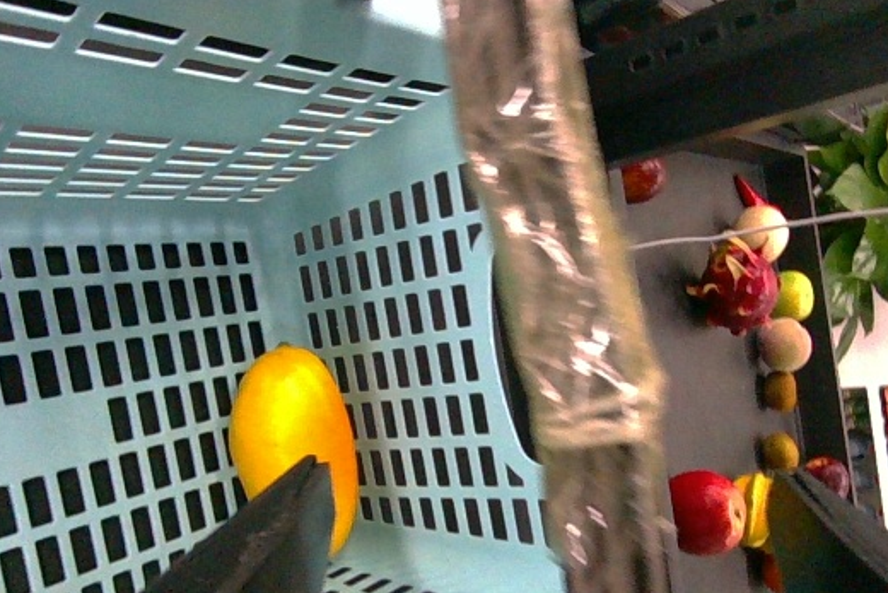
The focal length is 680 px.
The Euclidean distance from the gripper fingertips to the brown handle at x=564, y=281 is 0.034 meters.
